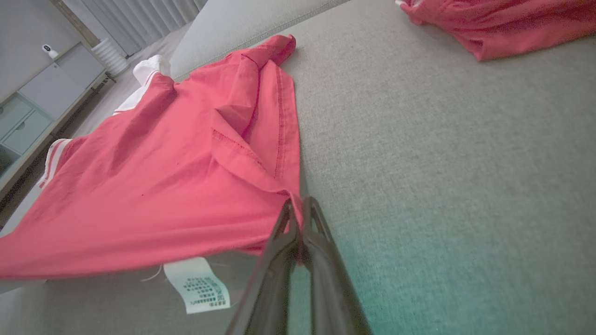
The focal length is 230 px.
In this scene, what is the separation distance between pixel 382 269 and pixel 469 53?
18.5cm

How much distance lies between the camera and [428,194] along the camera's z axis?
13.8 cm

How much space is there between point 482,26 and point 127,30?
447.0 centimetres

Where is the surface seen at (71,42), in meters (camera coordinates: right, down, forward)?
(-2.648, -1.677, 2.501)

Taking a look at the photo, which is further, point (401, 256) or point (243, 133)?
point (243, 133)

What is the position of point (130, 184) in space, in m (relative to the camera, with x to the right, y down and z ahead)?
(-0.161, -0.002, 0.217)

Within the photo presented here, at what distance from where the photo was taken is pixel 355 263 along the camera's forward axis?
0.136 m

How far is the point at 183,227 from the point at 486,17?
0.266 meters

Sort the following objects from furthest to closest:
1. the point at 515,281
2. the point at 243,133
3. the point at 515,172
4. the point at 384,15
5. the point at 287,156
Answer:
the point at 384,15 → the point at 243,133 → the point at 287,156 → the point at 515,172 → the point at 515,281

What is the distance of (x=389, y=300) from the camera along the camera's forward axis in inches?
4.85

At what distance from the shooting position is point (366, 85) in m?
0.199

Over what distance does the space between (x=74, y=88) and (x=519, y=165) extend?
3197 mm

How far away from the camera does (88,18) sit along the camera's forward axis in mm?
2806

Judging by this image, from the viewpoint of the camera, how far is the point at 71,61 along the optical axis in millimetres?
2158

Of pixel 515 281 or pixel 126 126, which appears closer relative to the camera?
pixel 515 281

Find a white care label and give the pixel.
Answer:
(198, 285)

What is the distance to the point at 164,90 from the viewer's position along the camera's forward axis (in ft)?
1.062

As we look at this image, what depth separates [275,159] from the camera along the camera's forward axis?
0.176 m
